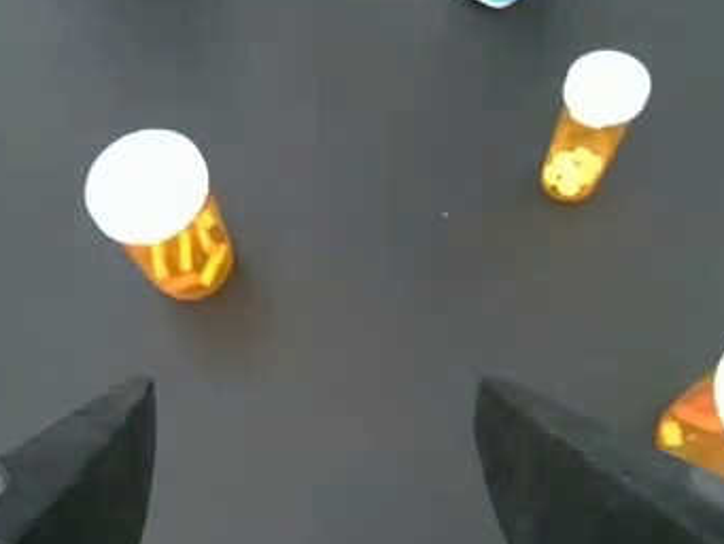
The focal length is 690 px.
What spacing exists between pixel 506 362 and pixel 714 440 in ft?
0.253

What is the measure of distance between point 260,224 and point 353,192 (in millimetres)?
44

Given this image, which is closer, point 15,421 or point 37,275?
point 15,421

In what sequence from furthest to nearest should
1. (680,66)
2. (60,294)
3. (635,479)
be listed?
(680,66) > (60,294) > (635,479)

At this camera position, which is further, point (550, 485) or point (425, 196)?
point (425, 196)

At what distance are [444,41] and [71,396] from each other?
23.9cm

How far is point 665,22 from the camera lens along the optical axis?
13.41 inches

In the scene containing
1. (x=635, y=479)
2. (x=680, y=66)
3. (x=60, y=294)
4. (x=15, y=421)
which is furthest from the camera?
(x=680, y=66)

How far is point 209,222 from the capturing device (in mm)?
258

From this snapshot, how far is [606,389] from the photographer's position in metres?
0.271

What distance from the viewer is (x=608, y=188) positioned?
12.08 inches

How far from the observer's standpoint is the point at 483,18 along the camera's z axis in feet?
1.143

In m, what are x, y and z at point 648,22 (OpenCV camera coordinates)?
(0.128, -0.113, 0.341)

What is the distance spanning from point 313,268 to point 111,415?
21.4 cm

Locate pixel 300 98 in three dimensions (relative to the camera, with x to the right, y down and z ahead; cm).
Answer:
(-3.1, -8.3, 33.4)

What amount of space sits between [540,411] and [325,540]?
17.9 centimetres

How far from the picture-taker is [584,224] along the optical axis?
30.0 centimetres

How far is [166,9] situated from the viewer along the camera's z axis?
0.364 m

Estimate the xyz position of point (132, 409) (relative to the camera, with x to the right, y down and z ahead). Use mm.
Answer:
(-30, 18, 87)

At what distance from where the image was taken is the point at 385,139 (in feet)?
1.057

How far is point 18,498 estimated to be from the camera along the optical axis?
62 millimetres

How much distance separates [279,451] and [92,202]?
11.8 centimetres

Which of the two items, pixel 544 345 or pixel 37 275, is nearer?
pixel 544 345
